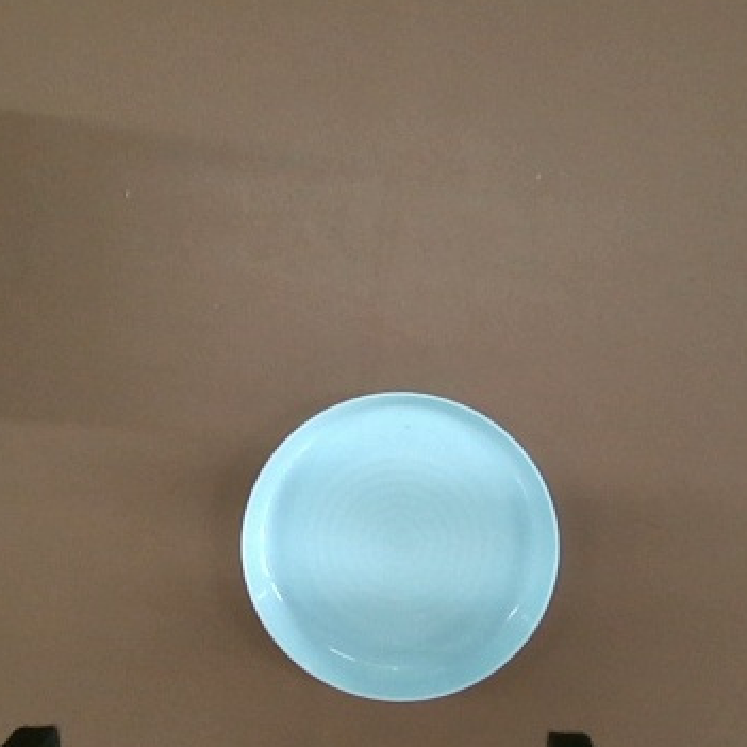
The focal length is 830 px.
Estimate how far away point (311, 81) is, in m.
0.464
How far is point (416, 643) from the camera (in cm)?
50.3
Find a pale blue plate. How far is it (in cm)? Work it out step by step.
Pixel: (401, 539)
Edge pixels: (289, 436), (510, 657)
Apparent size = sqrt((510 - 289)**2 + (657 - 436)**2) = 313 px
Actual size ~ 18.4 cm
Depth = focal length * actual size / apparent size = 830 * 18.4 / 313 = 48.8 cm
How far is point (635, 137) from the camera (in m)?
0.459
